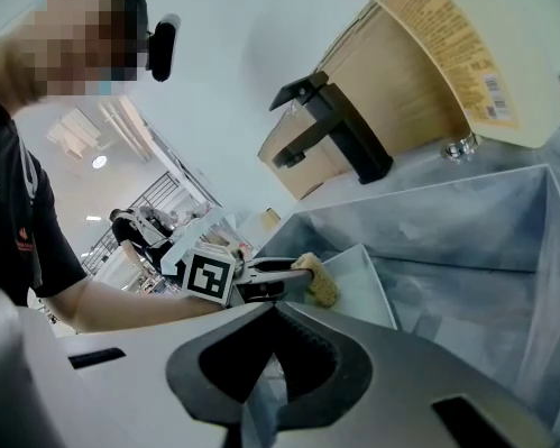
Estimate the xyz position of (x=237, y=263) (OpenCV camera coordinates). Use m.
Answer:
(-0.068, 0.062, 0.261)

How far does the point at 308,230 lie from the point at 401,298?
0.843 feet

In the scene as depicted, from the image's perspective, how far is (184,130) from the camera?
1.078 m

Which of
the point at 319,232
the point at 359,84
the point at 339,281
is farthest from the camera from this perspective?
the point at 319,232

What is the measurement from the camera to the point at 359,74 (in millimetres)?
199

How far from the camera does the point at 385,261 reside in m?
0.267

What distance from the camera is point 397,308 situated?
19.7 centimetres

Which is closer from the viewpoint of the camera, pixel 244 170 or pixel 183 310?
pixel 183 310

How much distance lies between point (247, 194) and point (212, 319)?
3.667 ft

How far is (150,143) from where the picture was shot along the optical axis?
4507 mm

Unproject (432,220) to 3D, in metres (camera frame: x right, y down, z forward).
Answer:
(0.170, -0.003, 0.152)

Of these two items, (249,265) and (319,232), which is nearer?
(249,265)

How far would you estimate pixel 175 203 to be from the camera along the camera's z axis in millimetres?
5706

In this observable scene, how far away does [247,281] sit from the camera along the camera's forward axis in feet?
0.771

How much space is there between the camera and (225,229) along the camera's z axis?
1324mm

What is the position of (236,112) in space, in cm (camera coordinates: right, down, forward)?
(-15.8, -40.3, 53.7)

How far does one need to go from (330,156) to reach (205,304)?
396 mm

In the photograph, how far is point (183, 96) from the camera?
0.694m

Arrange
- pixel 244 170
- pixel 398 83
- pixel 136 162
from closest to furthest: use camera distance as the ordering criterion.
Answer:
pixel 398 83 < pixel 244 170 < pixel 136 162

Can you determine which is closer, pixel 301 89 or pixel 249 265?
pixel 301 89

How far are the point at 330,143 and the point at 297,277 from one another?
29.5cm

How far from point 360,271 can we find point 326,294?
0.081 meters

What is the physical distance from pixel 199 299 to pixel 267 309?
177 millimetres
